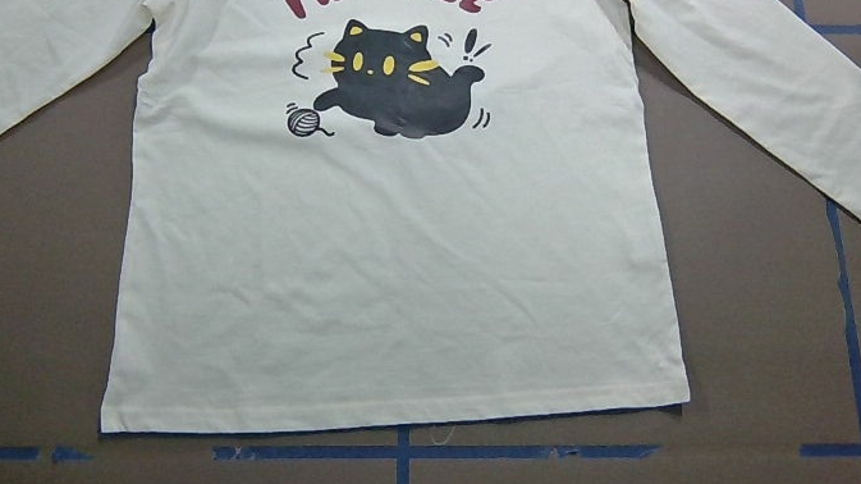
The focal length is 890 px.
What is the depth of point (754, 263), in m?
0.822
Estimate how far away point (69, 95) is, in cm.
86.5
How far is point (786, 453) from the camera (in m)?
0.762
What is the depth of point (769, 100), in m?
0.876
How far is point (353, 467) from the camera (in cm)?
75.6
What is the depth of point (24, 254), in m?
0.818
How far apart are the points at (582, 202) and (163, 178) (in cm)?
39.4
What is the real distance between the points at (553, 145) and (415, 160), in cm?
13.3
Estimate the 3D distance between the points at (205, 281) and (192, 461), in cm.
15.3
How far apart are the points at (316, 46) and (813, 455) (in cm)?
58.3
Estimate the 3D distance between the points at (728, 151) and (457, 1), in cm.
30.4
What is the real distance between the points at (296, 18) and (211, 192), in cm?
19.6
